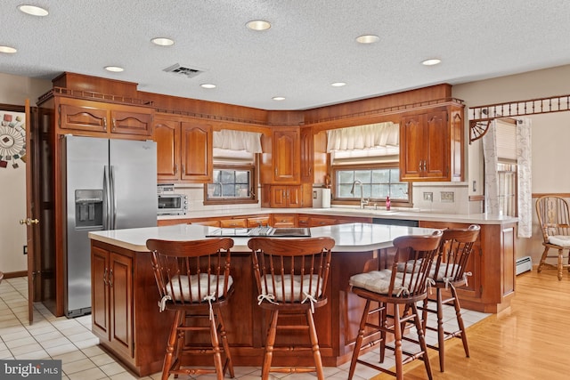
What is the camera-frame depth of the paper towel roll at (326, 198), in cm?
630.3
